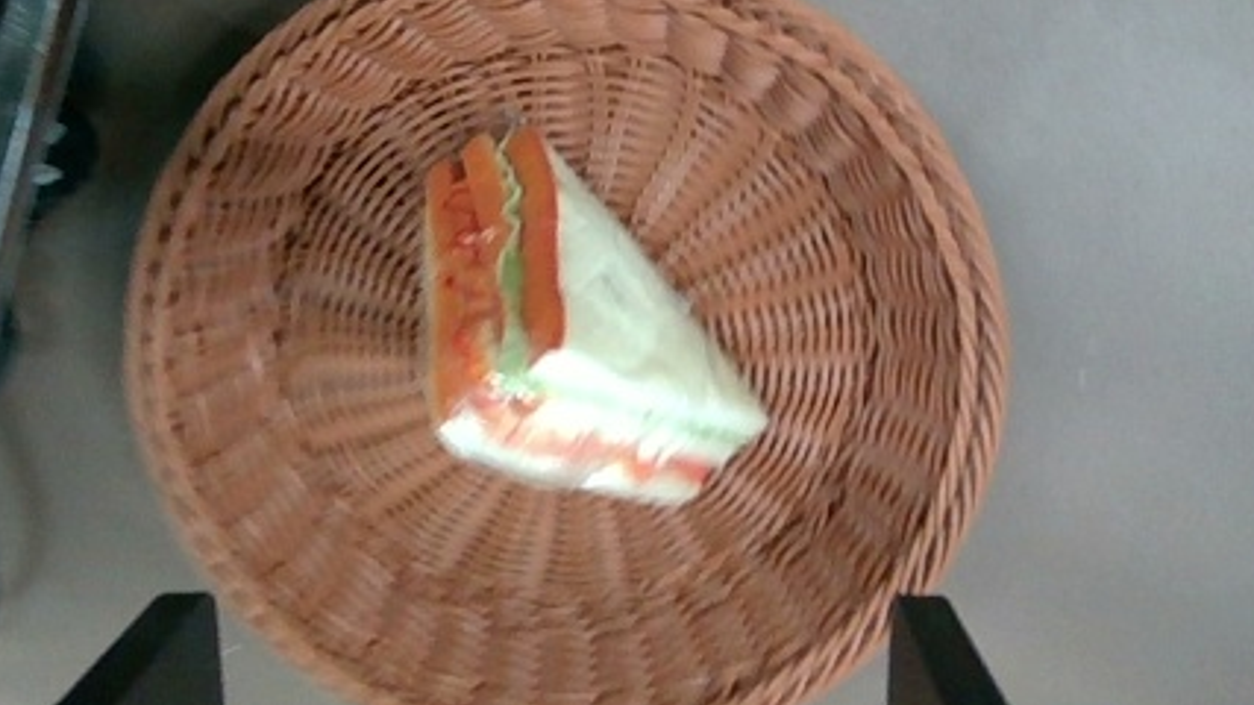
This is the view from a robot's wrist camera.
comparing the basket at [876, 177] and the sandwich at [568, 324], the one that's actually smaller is the sandwich.
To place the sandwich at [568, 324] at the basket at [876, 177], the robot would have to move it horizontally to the right in the image.
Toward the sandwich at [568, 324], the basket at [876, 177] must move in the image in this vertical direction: down.
